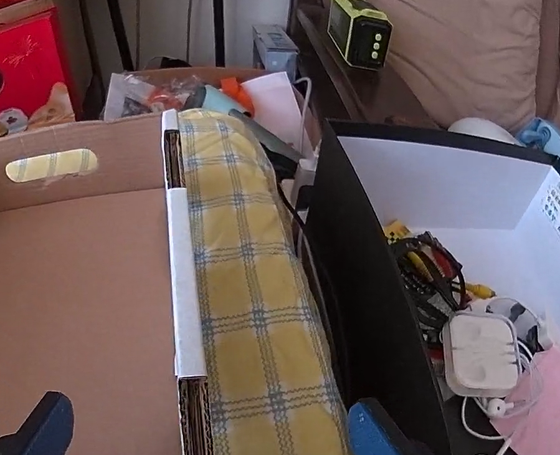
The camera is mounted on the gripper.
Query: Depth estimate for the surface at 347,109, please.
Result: about 482 mm
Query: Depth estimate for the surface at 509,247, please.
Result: about 387 mm
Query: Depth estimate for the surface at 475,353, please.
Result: about 236 mm
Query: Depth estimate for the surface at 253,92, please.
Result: about 699 mm
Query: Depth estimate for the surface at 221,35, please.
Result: about 856 mm
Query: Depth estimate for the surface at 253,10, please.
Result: about 921 mm
